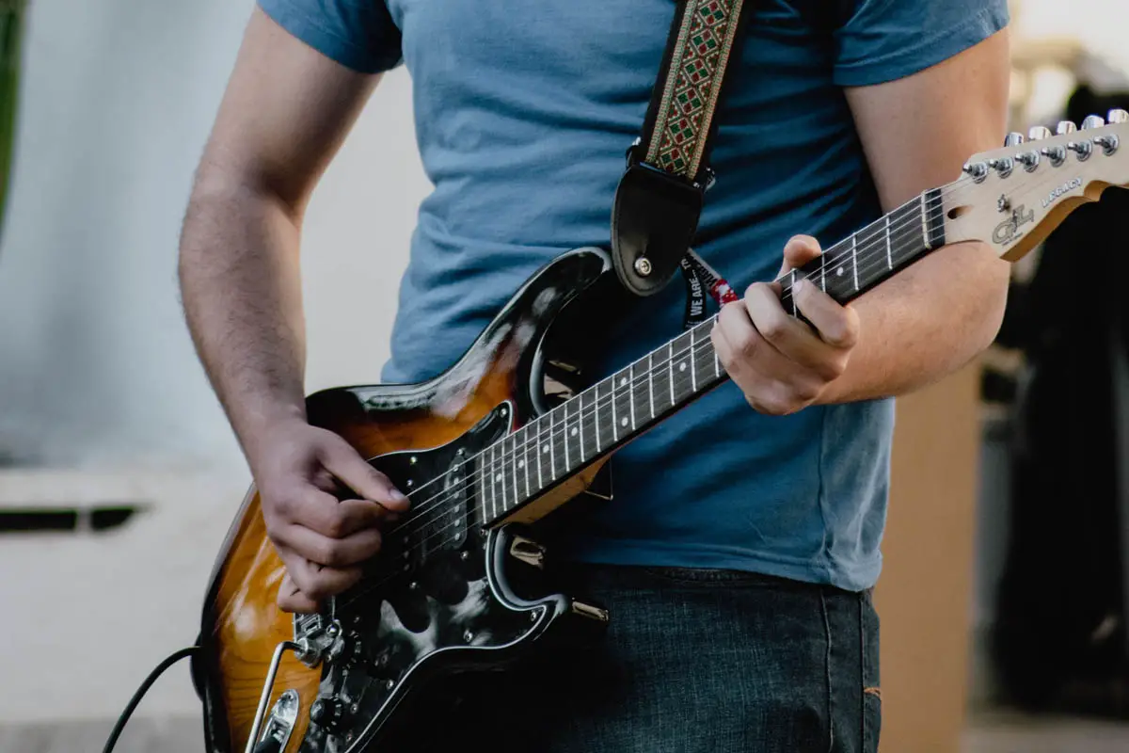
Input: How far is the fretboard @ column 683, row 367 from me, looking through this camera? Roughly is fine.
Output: 1.5 metres.
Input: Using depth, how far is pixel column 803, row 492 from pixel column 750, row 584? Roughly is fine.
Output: 0.1 metres.
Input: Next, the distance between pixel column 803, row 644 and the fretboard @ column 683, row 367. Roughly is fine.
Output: 0.3 metres.
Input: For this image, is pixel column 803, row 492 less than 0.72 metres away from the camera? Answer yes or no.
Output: No.
